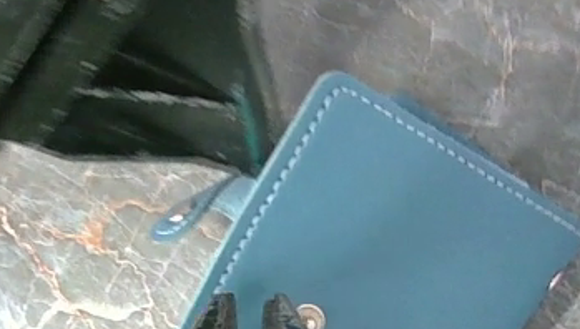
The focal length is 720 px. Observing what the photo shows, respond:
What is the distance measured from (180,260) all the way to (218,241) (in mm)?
15

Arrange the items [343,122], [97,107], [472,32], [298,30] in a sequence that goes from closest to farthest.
[343,122] < [97,107] < [472,32] < [298,30]

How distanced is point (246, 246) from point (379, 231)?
0.031m

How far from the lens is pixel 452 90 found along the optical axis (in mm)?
217

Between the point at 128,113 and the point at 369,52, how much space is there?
0.277ft

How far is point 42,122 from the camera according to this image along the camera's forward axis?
155 mm

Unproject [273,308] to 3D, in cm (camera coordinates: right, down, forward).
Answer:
(-0.3, 2.7, 13.4)

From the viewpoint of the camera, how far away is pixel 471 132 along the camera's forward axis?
0.693 feet

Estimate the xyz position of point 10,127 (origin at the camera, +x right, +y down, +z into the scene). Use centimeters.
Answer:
(-5.9, -0.8, 15.0)

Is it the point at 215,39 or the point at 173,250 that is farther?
the point at 173,250

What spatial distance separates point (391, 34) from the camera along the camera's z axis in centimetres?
22.9

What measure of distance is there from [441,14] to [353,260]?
0.314 ft

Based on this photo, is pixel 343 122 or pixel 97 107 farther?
pixel 97 107

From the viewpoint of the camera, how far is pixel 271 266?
15.9cm

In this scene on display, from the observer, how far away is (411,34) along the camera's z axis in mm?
226

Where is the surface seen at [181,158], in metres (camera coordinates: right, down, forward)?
(-0.030, -0.001, 0.200)

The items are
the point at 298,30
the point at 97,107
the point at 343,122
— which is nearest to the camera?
the point at 343,122

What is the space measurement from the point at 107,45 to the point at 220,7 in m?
0.028

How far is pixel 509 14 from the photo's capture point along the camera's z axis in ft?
0.709

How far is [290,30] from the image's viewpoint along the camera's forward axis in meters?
0.243

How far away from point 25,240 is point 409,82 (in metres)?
0.151

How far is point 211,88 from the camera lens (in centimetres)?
18.2

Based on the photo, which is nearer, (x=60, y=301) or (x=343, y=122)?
(x=343, y=122)
